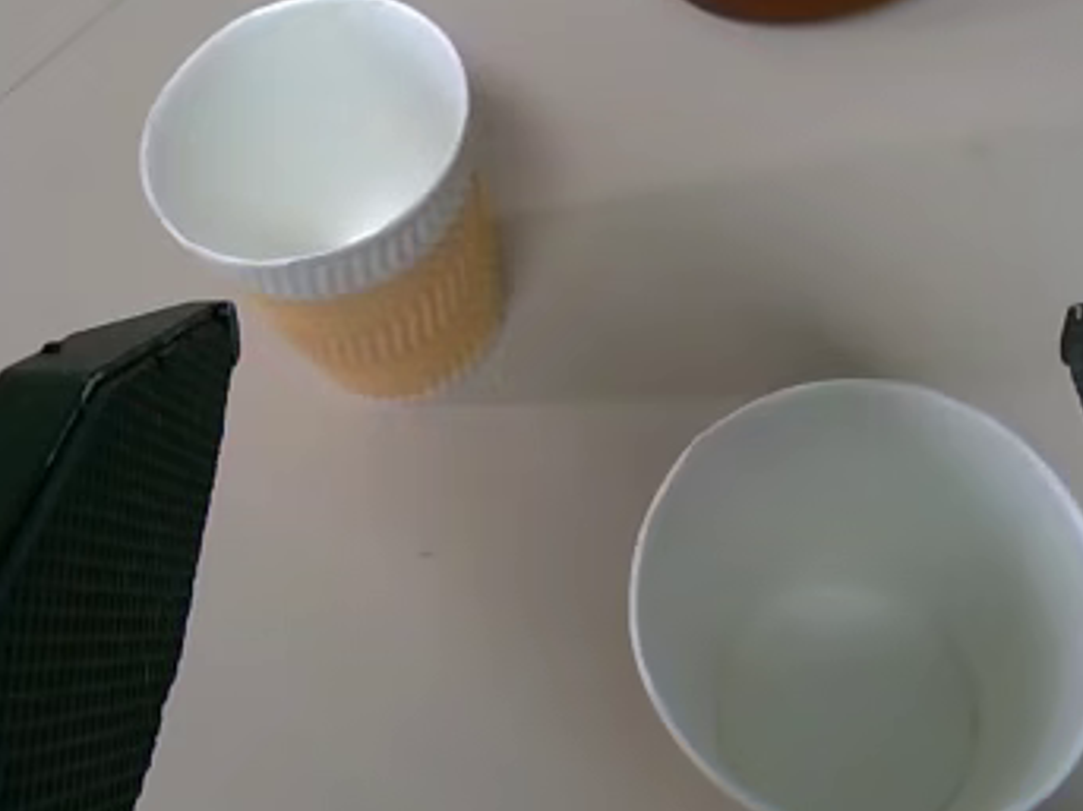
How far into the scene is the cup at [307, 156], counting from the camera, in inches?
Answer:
approximately 11.9 in
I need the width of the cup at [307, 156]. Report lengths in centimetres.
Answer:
approximately 6.8 cm
